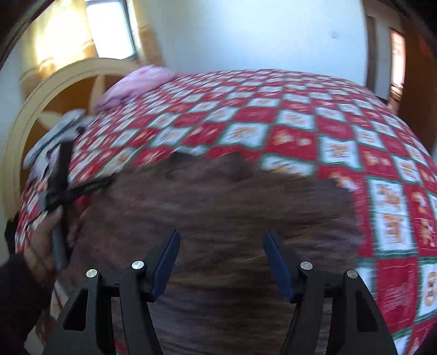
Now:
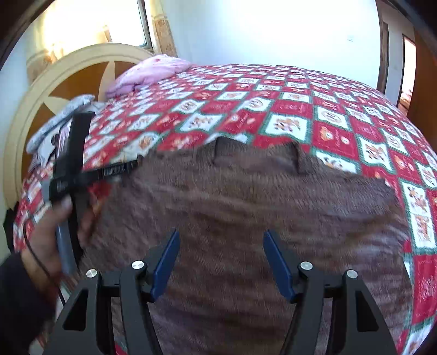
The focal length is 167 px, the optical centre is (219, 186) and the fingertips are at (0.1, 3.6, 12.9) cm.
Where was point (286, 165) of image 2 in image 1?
[226, 174]
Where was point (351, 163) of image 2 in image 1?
[305, 165]
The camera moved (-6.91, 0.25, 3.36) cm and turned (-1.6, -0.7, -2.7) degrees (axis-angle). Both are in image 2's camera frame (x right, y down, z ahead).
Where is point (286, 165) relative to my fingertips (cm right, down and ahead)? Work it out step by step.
In image 1: (226, 174)
Lens distortion: too large to triangulate
Depth ≈ 19.4 cm
Right of the camera ≈ 8.4 cm
Down from the camera ≈ -2.6 cm
Offset = (right, down, depth) - fingertips = (8.4, -2.6, 19.4) - (0.1, 3.6, 12.9) = (8.3, -6.2, 6.5) cm
Is that point where the fingertips would close? no
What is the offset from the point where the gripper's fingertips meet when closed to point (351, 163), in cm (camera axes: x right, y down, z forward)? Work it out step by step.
In image 1: (305, 165)
Lens distortion: too large to triangulate
Depth ≈ 20.0 cm
Right of the camera ≈ 20.8 cm
Down from the camera ≈ -3.6 cm
Offset = (right, down, depth) - fingertips = (20.8, -3.6, 20.0) - (0.1, 3.6, 12.9) = (20.7, -7.2, 7.1) cm
Is that point where the fingertips would close? no
